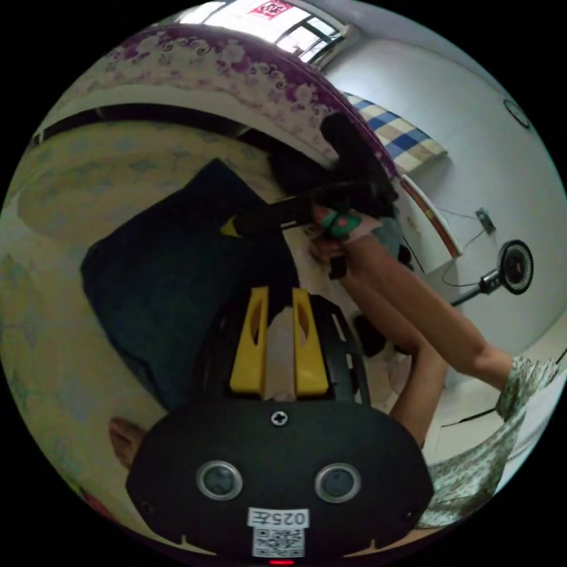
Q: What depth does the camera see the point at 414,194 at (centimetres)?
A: 83.4 cm from the camera.
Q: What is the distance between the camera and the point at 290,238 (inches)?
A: It's 24.6 in away.
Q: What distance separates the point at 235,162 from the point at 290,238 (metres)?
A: Roughly 0.469 m.
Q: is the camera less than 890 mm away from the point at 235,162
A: yes
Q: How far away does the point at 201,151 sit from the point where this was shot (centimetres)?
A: It's roughly 50.2 cm from the lens.
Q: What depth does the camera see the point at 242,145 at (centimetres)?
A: The camera is 65.4 cm from the point at 242,145.
